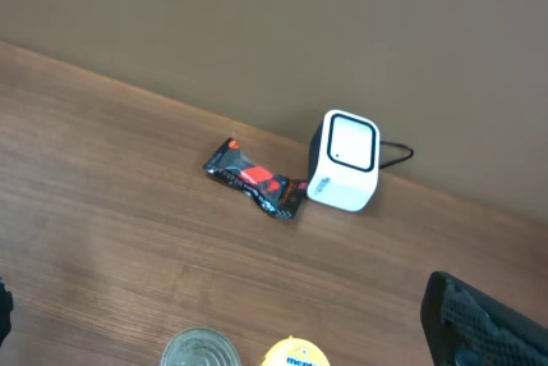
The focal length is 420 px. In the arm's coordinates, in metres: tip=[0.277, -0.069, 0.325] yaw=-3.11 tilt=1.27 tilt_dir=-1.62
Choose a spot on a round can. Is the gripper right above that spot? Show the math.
Round can: pixel (199, 357)
Spot straight below the gripper: below the picture
Gap right in the picture ≈ 0.070 m
Gap up in the picture ≈ 0.096 m
Picture right, in the arm's axes = (cos(yaw), sin(yaw)) = (cos(-3.11), sin(-3.11)) = (-1.000, -0.032)
Picture up, in the arm's axes = (-sin(yaw), cos(yaw)) = (0.032, -1.000)
Move = gap right * picture right + gap up * picture up = 0.070 * (-1.000, -0.032) + 0.096 * (0.032, -1.000) = (-0.067, -0.098) m
New position = tip + move = (0.277, -0.069) + (-0.067, -0.098) = (0.210, -0.167) m
Distance to move = sqrt((-0.067)^2 + (-0.098)^2) = 0.119 m
Lined up (within 0.02 m)? 0.119 >= 0.02, so no
